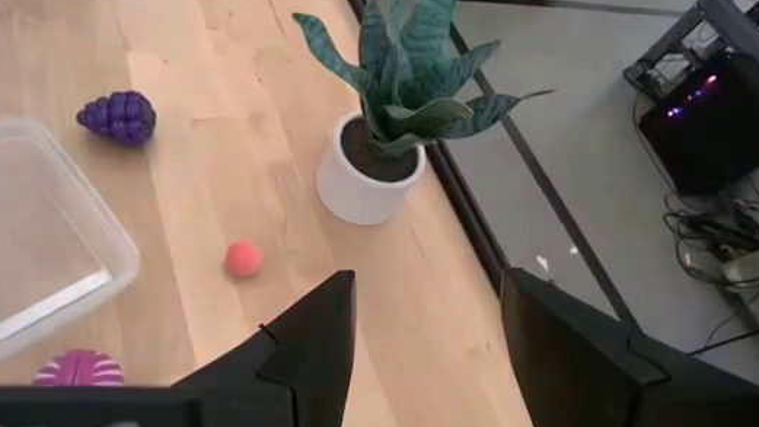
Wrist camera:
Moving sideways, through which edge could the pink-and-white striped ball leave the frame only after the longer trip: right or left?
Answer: right
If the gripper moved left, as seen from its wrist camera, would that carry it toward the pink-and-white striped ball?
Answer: yes
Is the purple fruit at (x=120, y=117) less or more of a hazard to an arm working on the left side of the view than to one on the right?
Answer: more
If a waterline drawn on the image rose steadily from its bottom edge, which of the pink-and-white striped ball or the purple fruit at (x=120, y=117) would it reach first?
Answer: the pink-and-white striped ball
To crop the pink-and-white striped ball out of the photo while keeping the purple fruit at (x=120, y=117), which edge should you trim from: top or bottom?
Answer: bottom
